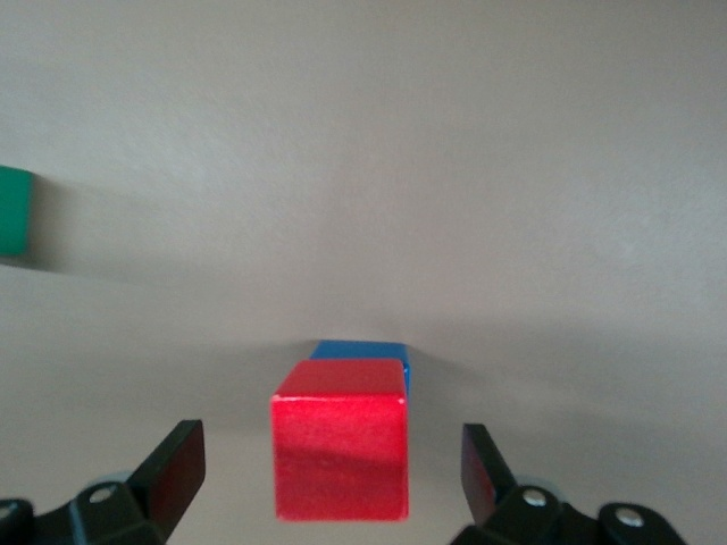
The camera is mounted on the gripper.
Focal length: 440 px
**Does the spot at pixel (x=194, y=340) fall at a range of less than 10 cm from the camera?**
No

**At what distance from the camera does the spot at pixel (x=78, y=270) appear (centimeters)?**
The depth is 26.1 cm.

**How far off is the spot at pixel (x=130, y=517) from whoever took this picture (centimeters)?**
9.9 cm from the camera.

**The spot at pixel (x=660, y=144) or the spot at pixel (x=400, y=486), farther from camera?**
I'd go with the spot at pixel (x=660, y=144).

**Please tell me the depth of the spot at pixel (x=60, y=453) as seen from the camera. In centimeters, please.**
Depth: 26.7 cm.

